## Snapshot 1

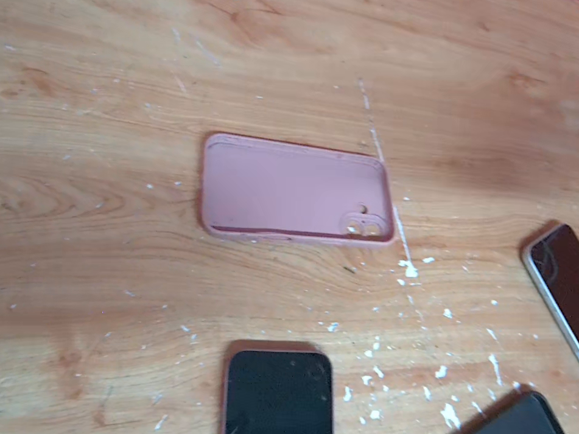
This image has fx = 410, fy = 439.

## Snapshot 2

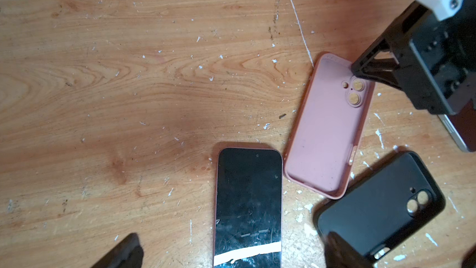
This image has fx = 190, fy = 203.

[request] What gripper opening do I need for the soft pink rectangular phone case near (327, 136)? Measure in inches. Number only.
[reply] 3.2
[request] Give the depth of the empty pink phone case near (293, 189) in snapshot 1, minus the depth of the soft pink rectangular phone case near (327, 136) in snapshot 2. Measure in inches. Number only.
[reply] 3.7
